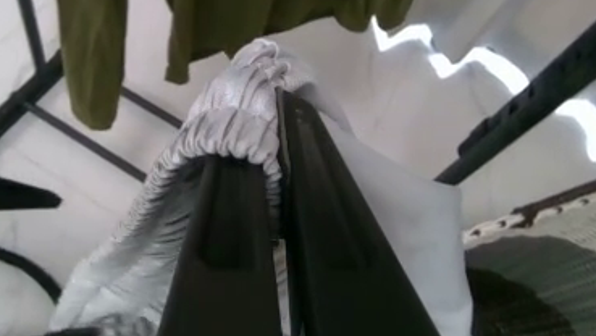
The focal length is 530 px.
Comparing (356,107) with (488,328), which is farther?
(356,107)

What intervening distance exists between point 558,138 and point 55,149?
1.179 meters

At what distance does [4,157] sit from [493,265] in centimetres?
90.9

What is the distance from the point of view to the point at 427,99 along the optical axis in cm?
131.6

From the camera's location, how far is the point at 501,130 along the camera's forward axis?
616mm

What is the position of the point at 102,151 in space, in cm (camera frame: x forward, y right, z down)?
(102.5, -39.6, -3.3)

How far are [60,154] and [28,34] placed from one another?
24.4 centimetres

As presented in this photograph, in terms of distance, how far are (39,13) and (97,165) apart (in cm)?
42.1

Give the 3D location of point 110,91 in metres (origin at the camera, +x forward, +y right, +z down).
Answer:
(0.683, -0.255, -0.104)

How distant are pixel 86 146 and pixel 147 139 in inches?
4.94

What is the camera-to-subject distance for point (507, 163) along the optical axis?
1293 millimetres

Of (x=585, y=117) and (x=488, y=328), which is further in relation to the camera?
(x=585, y=117)

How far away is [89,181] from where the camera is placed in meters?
0.997

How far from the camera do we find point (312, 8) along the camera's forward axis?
2.393 ft

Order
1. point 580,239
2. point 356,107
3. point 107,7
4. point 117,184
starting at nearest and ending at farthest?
point 107,7 < point 580,239 < point 117,184 < point 356,107

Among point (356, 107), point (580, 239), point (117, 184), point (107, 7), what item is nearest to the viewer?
point (107, 7)

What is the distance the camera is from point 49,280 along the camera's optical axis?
0.900 meters

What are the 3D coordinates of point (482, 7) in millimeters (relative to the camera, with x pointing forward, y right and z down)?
(1249, 419, -372)

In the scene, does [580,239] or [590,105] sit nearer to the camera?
[580,239]

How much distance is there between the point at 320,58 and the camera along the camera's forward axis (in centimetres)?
127.8

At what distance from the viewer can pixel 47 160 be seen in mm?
991

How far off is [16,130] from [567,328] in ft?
3.497

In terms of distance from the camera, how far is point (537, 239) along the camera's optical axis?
82.3 centimetres
